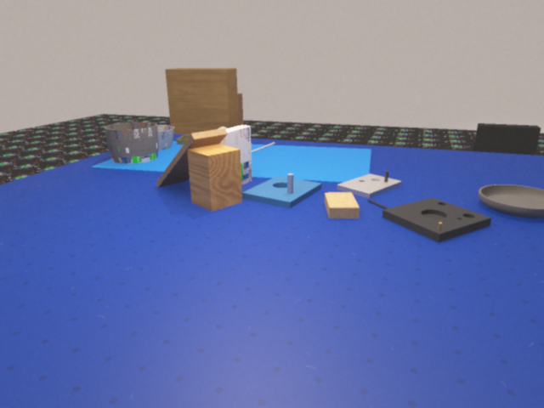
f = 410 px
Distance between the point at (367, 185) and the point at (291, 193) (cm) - 15.0 centimeters
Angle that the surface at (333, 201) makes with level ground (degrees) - 1 degree
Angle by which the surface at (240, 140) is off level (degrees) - 90 degrees
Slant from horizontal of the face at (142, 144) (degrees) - 86 degrees
